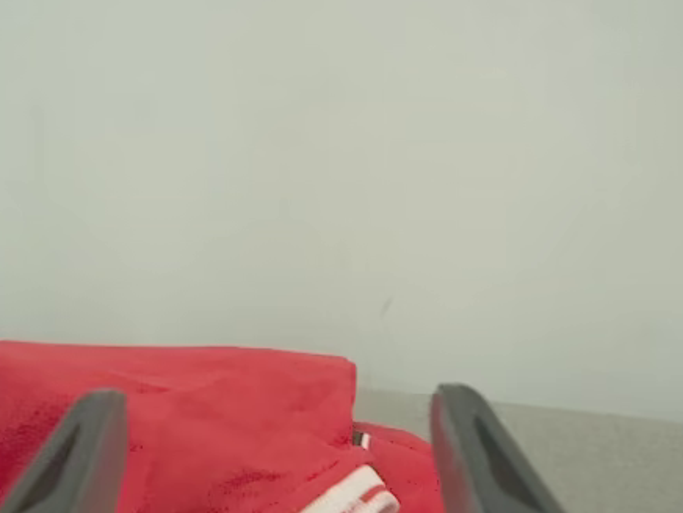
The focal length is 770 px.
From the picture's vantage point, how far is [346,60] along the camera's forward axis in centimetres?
53.2

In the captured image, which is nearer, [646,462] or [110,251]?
[646,462]

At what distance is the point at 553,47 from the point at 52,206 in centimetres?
38.7

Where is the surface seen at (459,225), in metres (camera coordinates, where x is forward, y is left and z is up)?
(0.542, -0.083, 0.021)

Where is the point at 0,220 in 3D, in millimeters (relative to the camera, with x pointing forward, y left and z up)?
(623, 280, 30)

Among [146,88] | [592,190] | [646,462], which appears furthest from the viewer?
[146,88]

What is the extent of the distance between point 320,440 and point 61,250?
0.459 metres

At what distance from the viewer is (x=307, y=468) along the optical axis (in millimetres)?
203

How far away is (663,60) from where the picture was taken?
489 millimetres

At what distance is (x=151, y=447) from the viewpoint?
0.176 metres

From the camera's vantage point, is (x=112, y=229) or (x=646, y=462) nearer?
(x=646, y=462)

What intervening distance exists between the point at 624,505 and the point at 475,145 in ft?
0.921

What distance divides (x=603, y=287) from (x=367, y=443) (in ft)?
1.143

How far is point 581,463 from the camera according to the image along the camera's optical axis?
346mm

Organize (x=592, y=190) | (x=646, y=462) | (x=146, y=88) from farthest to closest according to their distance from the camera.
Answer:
(x=146, y=88) → (x=592, y=190) → (x=646, y=462)

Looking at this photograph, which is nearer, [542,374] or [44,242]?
[542,374]

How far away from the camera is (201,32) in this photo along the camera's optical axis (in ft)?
1.805

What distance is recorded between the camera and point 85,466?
0.296ft

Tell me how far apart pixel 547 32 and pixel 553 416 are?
0.798 feet

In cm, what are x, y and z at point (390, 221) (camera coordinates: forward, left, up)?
(55.3, -3.6, 2.4)

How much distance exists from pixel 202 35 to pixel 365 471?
1.369ft

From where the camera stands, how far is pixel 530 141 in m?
0.519

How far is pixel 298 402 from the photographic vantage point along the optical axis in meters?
0.226
